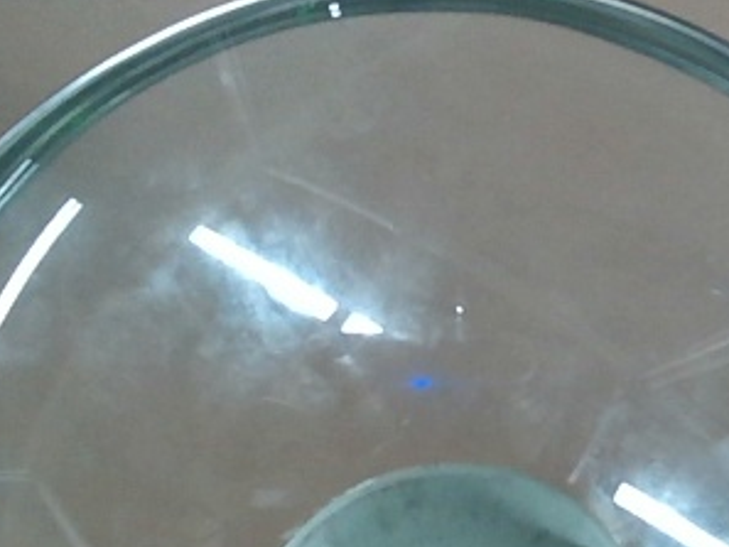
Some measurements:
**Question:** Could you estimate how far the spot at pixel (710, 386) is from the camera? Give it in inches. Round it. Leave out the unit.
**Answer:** 13

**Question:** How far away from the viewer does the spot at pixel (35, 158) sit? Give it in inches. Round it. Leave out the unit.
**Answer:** 8

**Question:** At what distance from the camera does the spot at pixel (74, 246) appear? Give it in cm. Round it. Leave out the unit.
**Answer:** 25

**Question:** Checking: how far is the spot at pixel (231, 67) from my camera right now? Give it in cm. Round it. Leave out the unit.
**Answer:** 30

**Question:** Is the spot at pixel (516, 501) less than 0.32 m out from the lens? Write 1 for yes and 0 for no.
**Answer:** 1

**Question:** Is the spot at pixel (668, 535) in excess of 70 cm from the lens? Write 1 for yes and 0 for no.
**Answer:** 0

